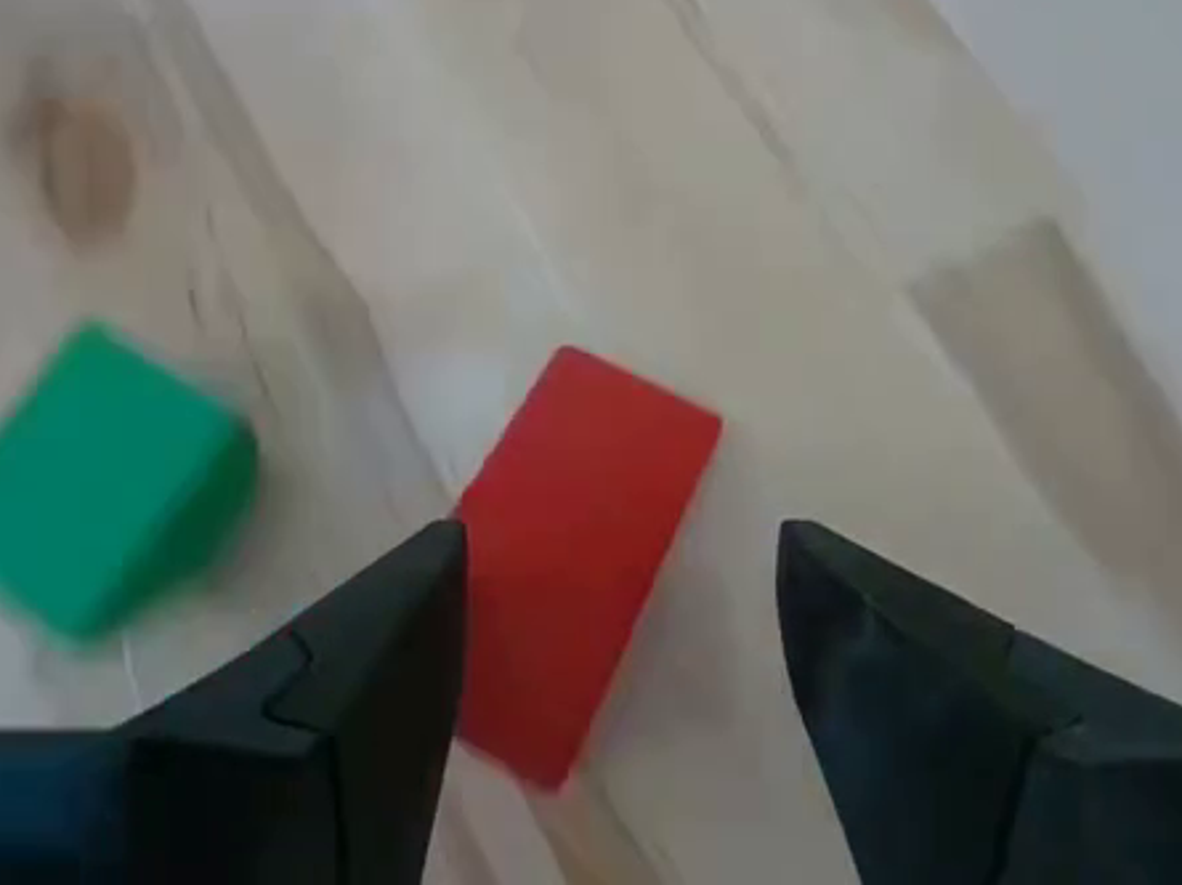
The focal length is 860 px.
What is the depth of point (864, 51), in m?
0.16
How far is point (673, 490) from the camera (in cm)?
13.2
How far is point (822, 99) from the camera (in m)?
0.16
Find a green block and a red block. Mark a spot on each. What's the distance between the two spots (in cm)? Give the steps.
Green block: at (91, 482), depth ≈ 11.6 cm
Red block: at (588, 554), depth ≈ 12.8 cm
Difference in the image plane ≈ 6.9 cm
Depth difference = 12.8 − 11.6 = 1.2 cm
Total distance = √(difference in the image plane² + depth difference²) = √(6.9² + 1.2²) = 7.0 cm
